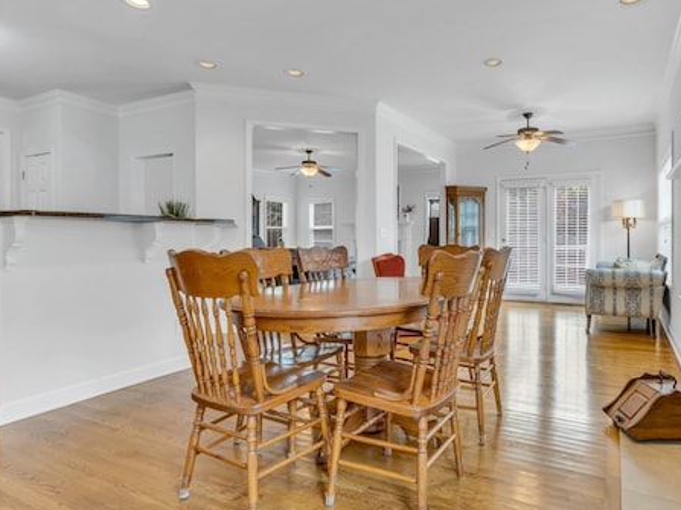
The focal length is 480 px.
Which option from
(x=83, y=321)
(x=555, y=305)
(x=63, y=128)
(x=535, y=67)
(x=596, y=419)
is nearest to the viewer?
(x=596, y=419)

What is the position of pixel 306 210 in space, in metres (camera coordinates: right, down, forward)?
(-0.73, -1.03, 11.30)

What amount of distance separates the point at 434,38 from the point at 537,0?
33.5 inches

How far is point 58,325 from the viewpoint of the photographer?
339cm

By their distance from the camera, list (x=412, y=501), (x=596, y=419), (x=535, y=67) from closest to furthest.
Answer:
(x=412, y=501), (x=596, y=419), (x=535, y=67)

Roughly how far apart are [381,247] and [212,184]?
190 centimetres

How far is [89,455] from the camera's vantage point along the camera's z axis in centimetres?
255

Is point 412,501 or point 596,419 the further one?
point 596,419

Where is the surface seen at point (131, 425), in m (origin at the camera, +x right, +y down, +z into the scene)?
(-1.18, 0.98, 2.94)

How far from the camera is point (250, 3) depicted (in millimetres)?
3206

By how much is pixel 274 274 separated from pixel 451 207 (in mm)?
5231

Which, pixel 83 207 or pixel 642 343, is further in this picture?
pixel 83 207

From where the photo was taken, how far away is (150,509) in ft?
6.61

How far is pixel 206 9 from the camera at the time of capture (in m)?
3.31

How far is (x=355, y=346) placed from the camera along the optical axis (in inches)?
94.9

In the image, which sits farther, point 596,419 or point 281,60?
point 281,60

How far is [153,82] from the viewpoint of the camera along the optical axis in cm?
479

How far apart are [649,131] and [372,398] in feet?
21.8

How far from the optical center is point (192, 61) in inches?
166

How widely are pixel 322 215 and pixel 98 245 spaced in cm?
779

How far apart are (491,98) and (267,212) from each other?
6.57 metres

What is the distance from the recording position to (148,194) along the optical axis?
559cm

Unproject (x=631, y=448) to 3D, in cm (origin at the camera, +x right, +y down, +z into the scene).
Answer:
(143, 95, 223)
